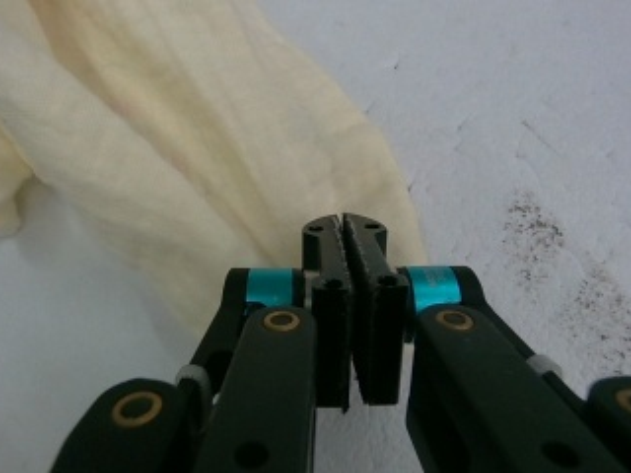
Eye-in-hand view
Operator: camera to the spot at column 62, row 255 distance pls
I need it in mm.
Robot: 113mm, roughly.
Operator: Give me the range from the camera to the spot at column 417, row 52. I need it in mm.
Robot: 140mm or so.
Operator: camera to the spot at column 259, row 265 distance pls
I need it in mm.
Robot: Maybe 98mm.
Operator: Which object, the spot at column 259, row 217 or the spot at column 440, row 91, has more distance to the camera?
Robot: The spot at column 440, row 91 is more distant.
Operator: What's the distance to the spot at column 557, row 253 from the camera position in mm?
Robot: The depth is 122mm.
Operator: Could you estimate how far the spot at column 322, row 111 is from the camera in mm?
Robot: I'd say 111mm.
Operator: Straight-line distance, the spot at column 259, row 265 to the spot at column 322, row 111 in mm?
Robot: ~44mm
